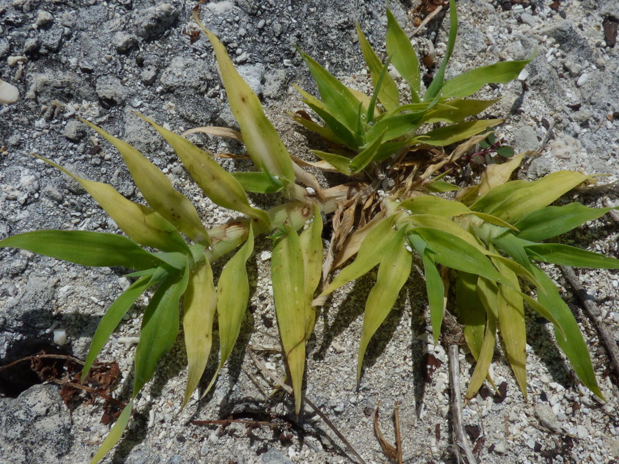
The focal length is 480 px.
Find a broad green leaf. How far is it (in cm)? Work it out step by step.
Pixel: (290, 304)
Edge pixels: (286, 225), (297, 414)
Apparent span = sqrt((297 - 286)**2 + (414 - 225)**2) = 189 px
Actual span ~ 6.2 cm
Distance from the camera = focal length * actual span / apparent span = 480 * 6.2 / 189 = 15.7 cm
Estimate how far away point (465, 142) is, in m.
0.18
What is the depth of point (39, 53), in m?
0.17
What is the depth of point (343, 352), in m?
0.17
